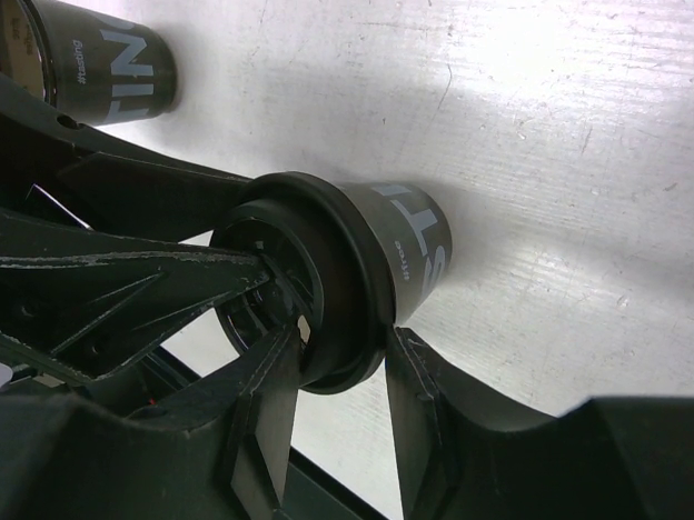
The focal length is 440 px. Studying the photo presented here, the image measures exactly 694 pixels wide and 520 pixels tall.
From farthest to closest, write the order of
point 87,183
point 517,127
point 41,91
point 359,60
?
point 41,91
point 359,60
point 517,127
point 87,183

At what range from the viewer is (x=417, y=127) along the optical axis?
8.83 inches

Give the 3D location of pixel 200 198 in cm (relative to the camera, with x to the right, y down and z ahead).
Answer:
(-6.2, -2.6, 18.4)

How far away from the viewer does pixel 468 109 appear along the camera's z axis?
0.207 m

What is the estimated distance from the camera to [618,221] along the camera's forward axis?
18.2 cm

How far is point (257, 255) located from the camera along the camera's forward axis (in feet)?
0.521

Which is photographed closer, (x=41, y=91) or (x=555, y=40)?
(x=555, y=40)

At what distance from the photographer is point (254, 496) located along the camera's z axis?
0.261 feet

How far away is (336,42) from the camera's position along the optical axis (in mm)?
240

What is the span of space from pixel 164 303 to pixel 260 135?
0.543 feet

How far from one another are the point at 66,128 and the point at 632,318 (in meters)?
0.242

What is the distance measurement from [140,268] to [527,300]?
17.2 cm

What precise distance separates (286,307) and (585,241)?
5.24 inches

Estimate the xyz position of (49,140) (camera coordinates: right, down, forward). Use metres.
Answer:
(-0.107, -0.043, 0.156)

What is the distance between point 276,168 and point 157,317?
153mm

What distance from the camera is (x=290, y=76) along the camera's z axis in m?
0.264

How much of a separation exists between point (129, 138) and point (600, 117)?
14.49 inches

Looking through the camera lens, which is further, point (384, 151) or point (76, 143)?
point (384, 151)

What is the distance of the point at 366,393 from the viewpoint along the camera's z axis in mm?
295

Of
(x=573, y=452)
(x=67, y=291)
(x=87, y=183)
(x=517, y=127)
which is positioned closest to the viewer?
(x=573, y=452)

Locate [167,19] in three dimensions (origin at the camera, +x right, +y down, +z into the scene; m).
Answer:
(-0.132, -0.177, 0.317)

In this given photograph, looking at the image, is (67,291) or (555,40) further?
(555,40)

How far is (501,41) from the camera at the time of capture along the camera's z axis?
19.1cm
